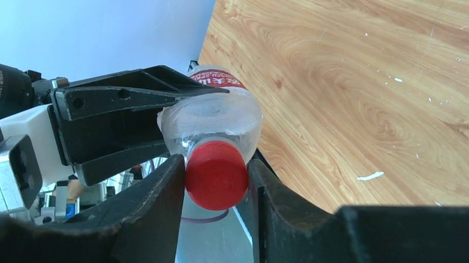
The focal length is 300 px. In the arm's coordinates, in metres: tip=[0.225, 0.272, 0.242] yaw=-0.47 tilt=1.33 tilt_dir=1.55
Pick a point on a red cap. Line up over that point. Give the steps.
Red cap: pixel (215, 167)
Where the gripper would land: (447, 169)
Offset right in the picture: about 0.007 m (measured in the arm's xy plane; from this camera angle, the point appears left of the landing spot)
Offset up in the picture: about -0.003 m
Picture right, in the arm's axes = (cos(yaw), sin(yaw)) = (cos(-0.47), sin(-0.47)) = (0.892, -0.453)
Picture up, in the arm's axes = (-sin(yaw), cos(yaw)) = (0.453, 0.892)
Move = offset right * picture right + offset up * picture up = 0.007 * (0.892, -0.453) + (-0.003) * (0.453, 0.892) = (0.005, -0.006) m
New position = tip + move = (0.225, 0.272) + (0.005, -0.006) = (0.230, 0.266) m
Distance to move = sqrt(0.005^2 + (-0.006)^2) = 0.008 m
Already lined up (within 0.02 m)? 0.008 < 0.02, so yes
